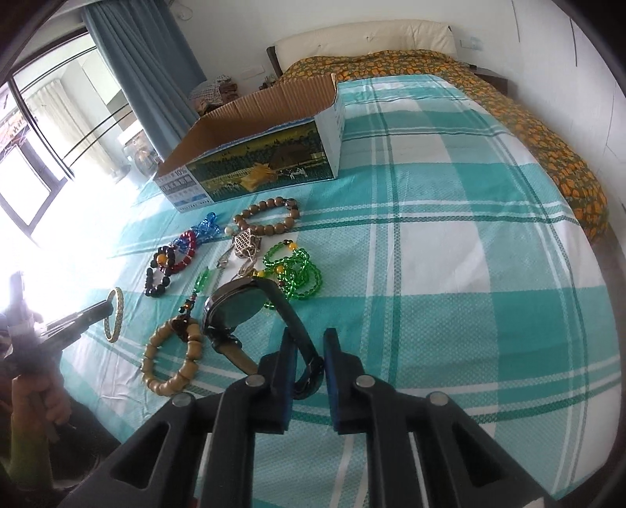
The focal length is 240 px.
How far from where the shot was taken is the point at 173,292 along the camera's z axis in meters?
0.260

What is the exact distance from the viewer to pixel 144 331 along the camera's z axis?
241 millimetres

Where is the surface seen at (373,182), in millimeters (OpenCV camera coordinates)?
(73, -99, 251)

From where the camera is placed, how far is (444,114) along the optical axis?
11.73 inches

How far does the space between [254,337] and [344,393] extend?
0.136 m

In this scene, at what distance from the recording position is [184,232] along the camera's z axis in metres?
0.325

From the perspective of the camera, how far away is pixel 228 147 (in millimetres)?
246

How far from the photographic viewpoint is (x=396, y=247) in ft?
0.647

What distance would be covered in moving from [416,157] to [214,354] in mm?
313

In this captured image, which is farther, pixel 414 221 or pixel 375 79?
pixel 375 79

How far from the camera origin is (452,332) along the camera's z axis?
5.66 inches

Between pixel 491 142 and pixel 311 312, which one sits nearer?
pixel 311 312

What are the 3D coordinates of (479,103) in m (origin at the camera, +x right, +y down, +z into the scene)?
(0.346, -0.337, 0.302)

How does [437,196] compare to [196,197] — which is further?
[196,197]

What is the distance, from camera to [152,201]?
1.514 ft

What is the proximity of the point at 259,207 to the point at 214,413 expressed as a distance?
0.251 m

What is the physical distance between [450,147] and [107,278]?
0.623 metres

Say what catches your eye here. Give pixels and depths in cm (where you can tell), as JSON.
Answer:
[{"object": "black watch", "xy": [235, 309], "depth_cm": 13.1}, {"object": "tan wooden bracelet", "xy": [172, 364]}]
